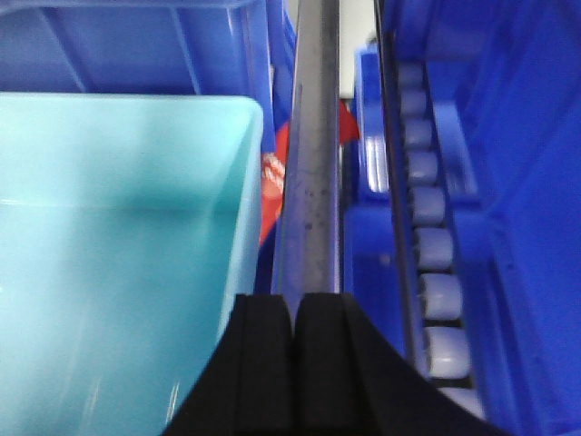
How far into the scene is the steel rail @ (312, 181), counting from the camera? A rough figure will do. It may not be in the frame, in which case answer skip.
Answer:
~12 inches
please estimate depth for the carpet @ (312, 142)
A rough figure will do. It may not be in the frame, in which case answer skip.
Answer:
skip
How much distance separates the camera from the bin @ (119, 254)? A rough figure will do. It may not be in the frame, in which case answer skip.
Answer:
~12 inches
